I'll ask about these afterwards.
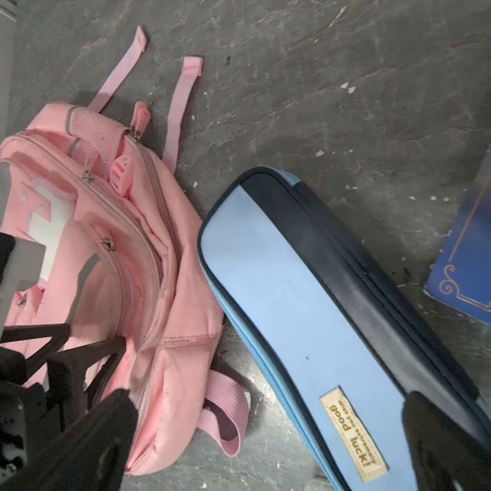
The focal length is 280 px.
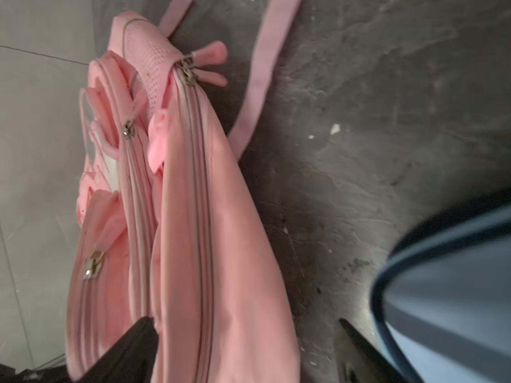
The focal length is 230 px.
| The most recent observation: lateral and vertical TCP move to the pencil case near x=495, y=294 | Right 8cm, then up 3cm |
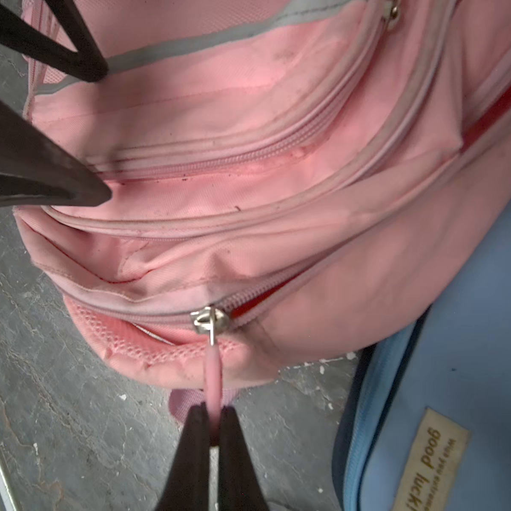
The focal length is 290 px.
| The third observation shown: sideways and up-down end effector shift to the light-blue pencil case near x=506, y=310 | Right 13cm, then up 1cm |
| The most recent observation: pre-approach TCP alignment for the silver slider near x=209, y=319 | Left 0cm, then up 2cm |
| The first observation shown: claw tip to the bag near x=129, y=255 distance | 20cm |
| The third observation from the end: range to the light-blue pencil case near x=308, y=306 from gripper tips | 11cm |
